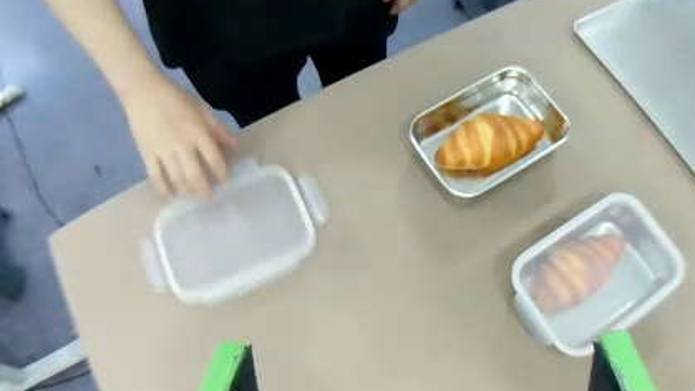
Length of the croissant located at <488, 143>?
A: 113mm B: 68mm C: 41mm
A

how wide is the croissant located at <488, 143>, more than 100mm?
A: Yes B: No
B

Depth estimate for the container located at <651, 269>, please.
A: 432mm B: 706mm C: 1887mm D: 1154mm
B

